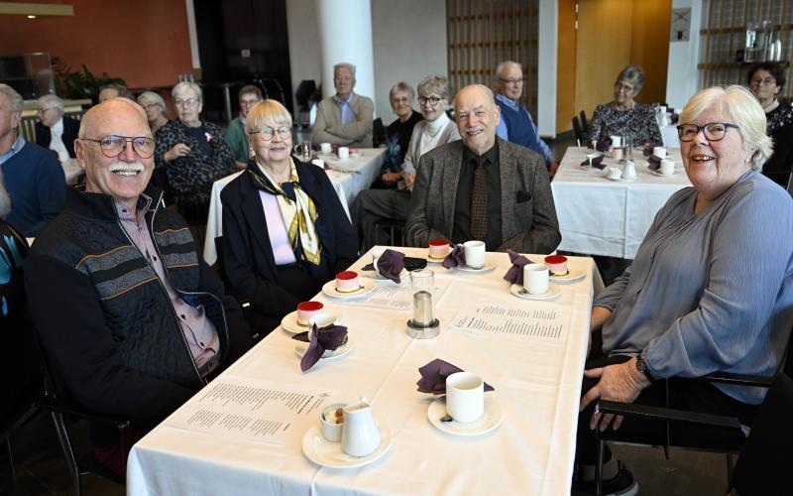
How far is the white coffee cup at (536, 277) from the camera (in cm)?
203.1
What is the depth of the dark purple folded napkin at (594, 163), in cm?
413.7
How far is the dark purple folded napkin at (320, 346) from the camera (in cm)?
161.6
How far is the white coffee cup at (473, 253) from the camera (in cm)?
230.9
